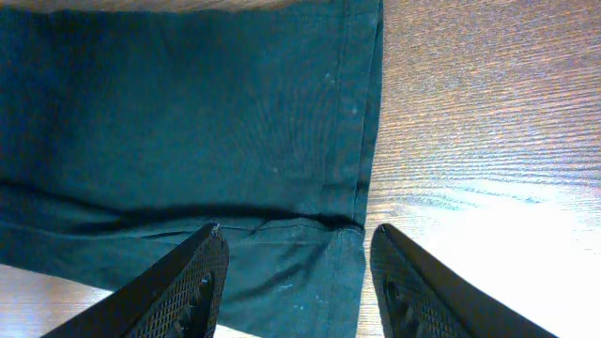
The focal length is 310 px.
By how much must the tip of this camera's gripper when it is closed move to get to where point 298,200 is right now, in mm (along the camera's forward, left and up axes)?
(153, 0, 8)

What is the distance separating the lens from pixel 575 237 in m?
0.208

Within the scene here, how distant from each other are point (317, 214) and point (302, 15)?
0.153 metres

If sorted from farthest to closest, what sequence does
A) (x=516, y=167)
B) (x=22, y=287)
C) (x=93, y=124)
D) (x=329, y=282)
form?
(x=22, y=287) → (x=93, y=124) → (x=329, y=282) → (x=516, y=167)

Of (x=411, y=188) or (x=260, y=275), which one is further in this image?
(x=260, y=275)

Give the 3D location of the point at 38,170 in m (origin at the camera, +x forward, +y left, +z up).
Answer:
(0.303, 0.260, -0.003)

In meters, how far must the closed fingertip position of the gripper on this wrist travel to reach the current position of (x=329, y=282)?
0.170

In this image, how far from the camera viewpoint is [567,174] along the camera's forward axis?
20.4 cm

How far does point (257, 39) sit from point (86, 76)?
0.167 metres

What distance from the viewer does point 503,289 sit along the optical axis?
222mm

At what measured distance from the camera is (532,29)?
7.76 inches

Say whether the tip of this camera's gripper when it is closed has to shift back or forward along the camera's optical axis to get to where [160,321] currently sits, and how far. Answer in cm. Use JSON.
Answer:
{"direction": "back", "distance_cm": 3.3}

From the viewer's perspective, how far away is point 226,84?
0.813 ft

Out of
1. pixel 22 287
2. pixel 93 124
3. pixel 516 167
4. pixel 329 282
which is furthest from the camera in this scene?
pixel 22 287

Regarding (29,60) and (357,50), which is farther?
(29,60)

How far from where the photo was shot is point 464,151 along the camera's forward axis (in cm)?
21.6

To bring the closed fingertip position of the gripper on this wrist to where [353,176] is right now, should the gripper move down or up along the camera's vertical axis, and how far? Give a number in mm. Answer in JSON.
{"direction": "up", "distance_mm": 29}

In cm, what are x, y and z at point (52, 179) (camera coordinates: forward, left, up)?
(30.1, 24.5, -1.2)

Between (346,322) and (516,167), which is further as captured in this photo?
(346,322)

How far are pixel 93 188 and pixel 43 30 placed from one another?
0.152 metres

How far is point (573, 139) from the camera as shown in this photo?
200 mm

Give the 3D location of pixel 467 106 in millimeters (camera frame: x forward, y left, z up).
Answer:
(212, -118, 43)

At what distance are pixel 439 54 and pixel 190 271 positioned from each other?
0.697 ft

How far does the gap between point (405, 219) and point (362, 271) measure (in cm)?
5.5

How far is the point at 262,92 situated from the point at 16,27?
0.826ft

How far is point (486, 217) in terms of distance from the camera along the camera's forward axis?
21.8cm

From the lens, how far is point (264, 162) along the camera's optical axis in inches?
9.84
